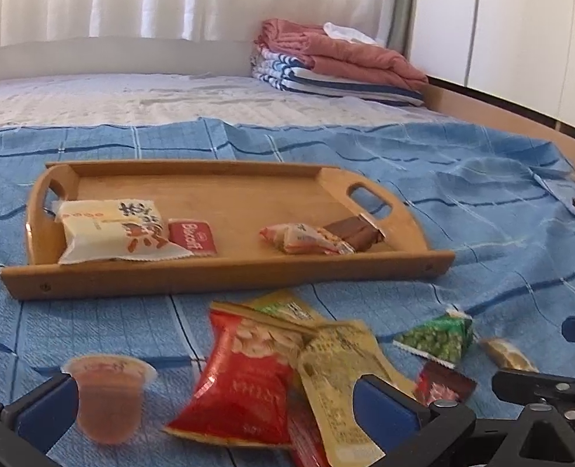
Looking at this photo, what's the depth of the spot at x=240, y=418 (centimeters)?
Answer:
About 18.7 centimeters
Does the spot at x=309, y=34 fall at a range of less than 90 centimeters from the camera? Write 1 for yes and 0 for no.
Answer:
0
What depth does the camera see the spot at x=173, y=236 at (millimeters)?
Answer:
About 348 millimeters
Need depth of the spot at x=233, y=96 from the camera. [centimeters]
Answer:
About 120.1 centimeters
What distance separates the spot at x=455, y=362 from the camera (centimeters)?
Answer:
About 26.9 centimeters
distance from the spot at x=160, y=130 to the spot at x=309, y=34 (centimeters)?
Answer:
About 92.6 centimeters
